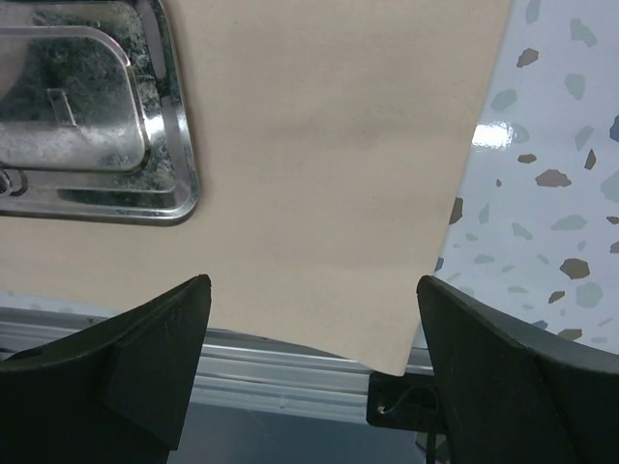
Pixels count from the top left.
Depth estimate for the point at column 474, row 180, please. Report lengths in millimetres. ~242 mm.
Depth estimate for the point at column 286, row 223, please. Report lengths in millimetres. ~275 mm.
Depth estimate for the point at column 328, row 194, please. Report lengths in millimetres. ~259 mm.
